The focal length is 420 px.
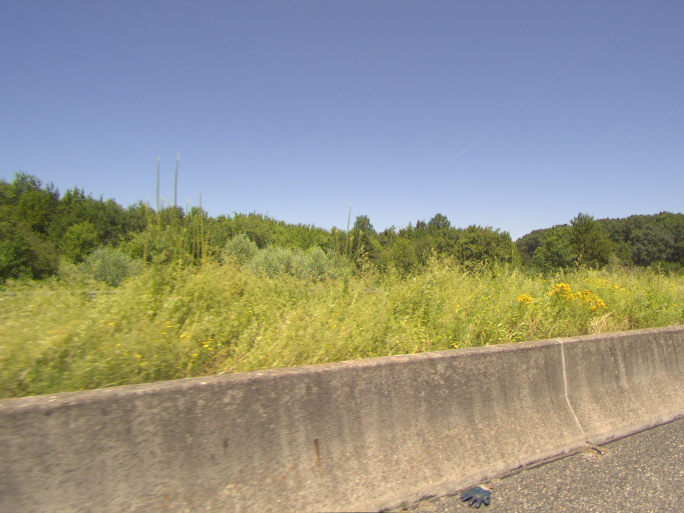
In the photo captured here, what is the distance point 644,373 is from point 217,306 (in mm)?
4215

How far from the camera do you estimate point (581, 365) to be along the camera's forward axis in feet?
12.0

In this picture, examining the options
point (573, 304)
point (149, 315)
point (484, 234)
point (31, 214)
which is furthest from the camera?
point (484, 234)

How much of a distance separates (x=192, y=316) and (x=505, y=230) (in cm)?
6401

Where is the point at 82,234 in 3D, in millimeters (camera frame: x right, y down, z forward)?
(-22641, -1809, 38137)

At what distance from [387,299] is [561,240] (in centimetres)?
6870

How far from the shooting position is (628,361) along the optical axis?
407cm

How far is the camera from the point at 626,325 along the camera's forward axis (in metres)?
4.67

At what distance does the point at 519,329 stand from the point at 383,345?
5.17 feet

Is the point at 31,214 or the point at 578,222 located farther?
the point at 578,222

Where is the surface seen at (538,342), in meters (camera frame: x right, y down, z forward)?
(1.66, 0.70, 3.46)

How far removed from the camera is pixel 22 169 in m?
51.6

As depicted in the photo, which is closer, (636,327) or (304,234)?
(636,327)

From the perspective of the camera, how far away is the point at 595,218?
66.6 m

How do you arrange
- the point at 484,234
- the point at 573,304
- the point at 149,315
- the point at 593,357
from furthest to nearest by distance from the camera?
the point at 484,234 > the point at 573,304 > the point at 593,357 > the point at 149,315

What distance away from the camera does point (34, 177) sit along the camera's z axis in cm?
5301

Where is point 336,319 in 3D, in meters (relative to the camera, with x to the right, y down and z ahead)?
(-0.05, 0.53, 3.73)

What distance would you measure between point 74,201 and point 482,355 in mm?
61161

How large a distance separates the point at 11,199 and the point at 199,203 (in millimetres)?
26831

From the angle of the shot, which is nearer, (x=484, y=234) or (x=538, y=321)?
(x=538, y=321)

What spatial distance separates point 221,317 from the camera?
3316 millimetres

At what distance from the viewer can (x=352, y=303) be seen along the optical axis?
13.4ft

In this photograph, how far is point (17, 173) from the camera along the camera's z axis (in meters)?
52.1
